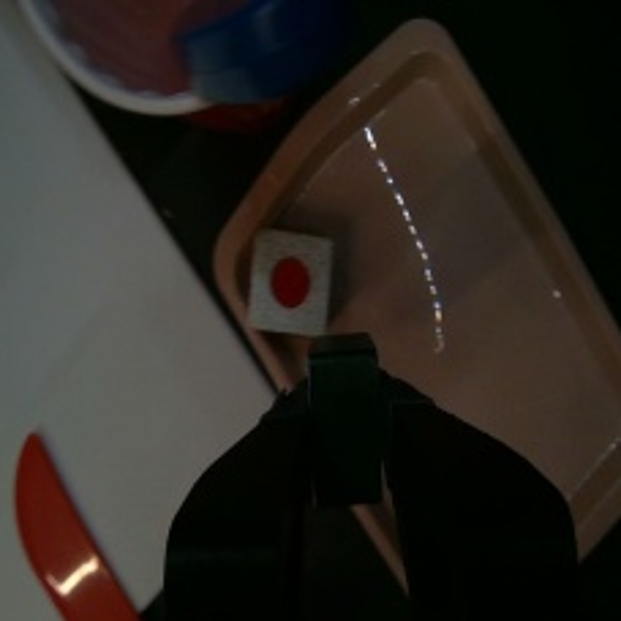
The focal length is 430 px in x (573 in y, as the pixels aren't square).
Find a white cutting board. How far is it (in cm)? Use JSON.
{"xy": [93, 333], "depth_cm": 23.3}
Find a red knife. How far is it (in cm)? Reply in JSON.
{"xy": [66, 556], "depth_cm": 24.2}
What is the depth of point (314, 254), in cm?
20.0
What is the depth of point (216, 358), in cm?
23.0
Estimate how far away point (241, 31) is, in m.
0.076
